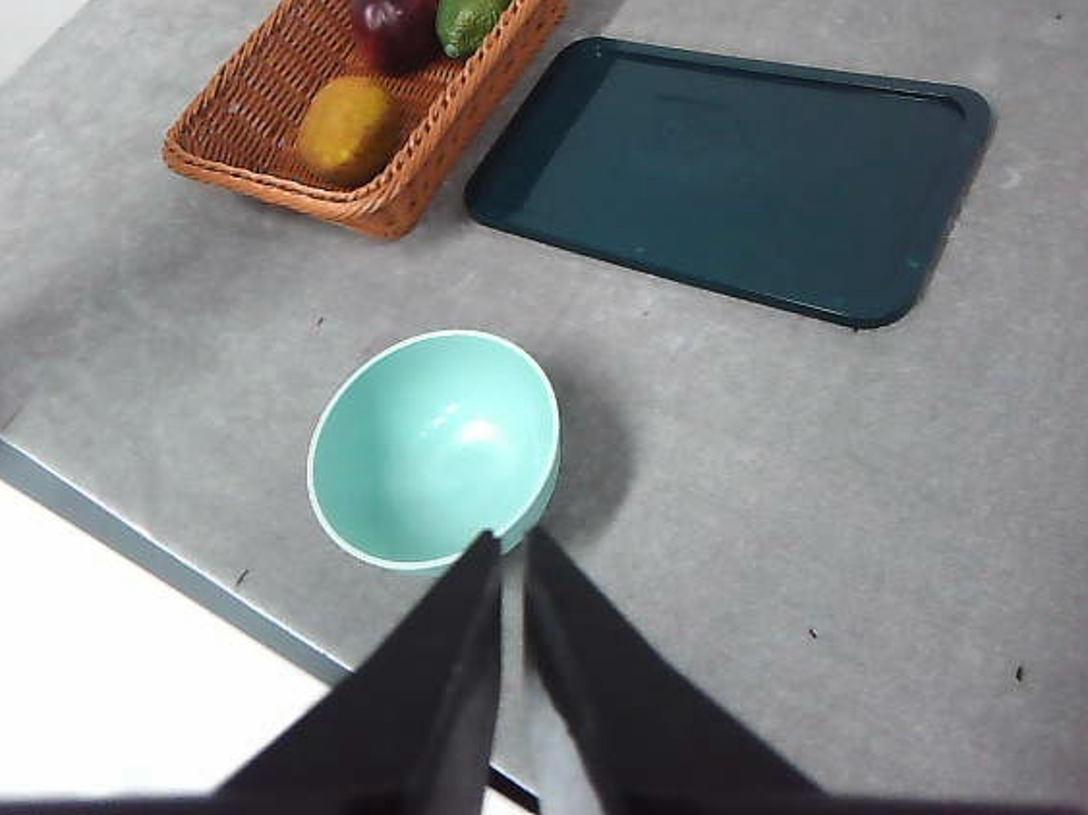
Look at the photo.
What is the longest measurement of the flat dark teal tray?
10.6 inches
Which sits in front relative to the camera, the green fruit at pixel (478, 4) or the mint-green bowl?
the mint-green bowl
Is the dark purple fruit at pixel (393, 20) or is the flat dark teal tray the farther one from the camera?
the dark purple fruit
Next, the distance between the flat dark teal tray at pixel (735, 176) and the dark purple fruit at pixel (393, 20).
10.0 inches
